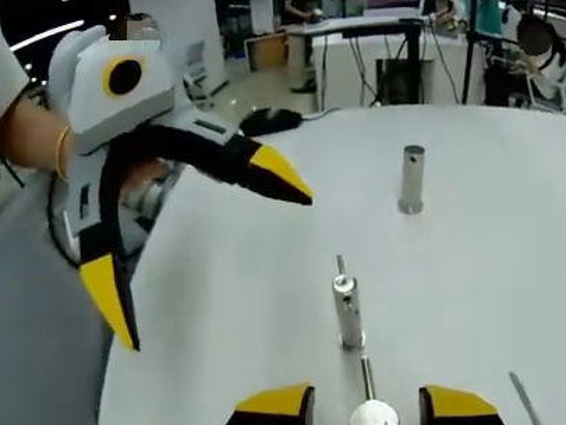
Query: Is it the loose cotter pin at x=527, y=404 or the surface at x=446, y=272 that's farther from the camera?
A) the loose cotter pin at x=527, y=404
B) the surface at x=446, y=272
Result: B
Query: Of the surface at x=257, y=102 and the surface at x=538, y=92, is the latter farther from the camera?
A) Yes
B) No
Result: B
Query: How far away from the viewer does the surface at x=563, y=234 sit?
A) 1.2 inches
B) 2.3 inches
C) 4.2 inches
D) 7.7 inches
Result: D
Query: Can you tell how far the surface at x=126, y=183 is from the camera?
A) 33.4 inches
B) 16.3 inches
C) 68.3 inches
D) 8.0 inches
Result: D
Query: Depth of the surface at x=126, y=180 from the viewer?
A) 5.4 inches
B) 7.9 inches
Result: B
